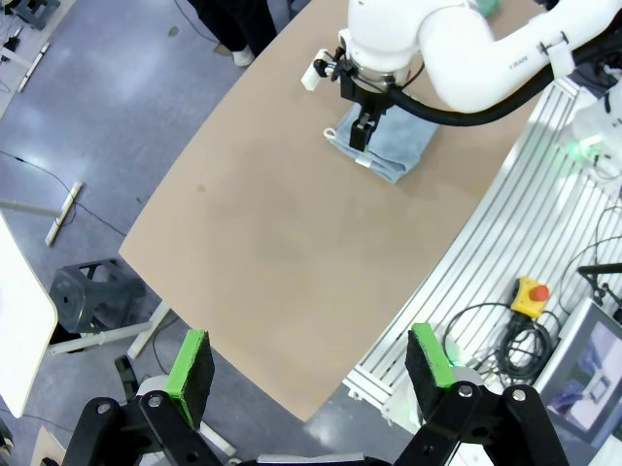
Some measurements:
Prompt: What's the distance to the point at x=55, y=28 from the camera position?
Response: 2.144m

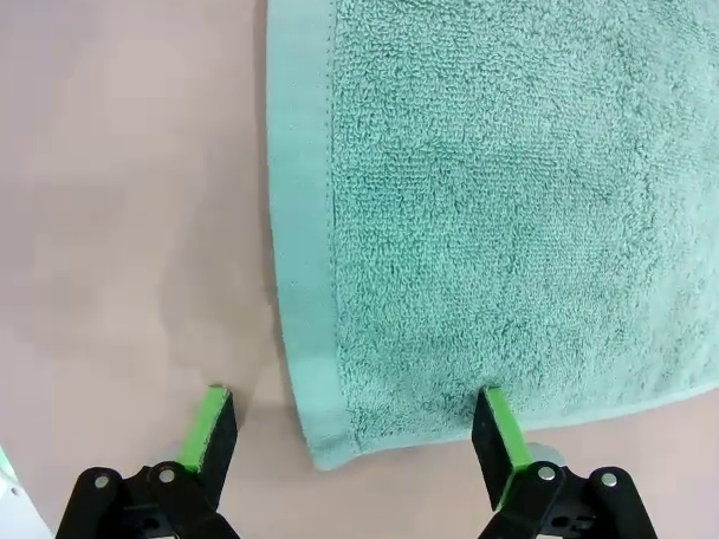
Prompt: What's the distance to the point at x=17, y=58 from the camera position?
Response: 0.091m

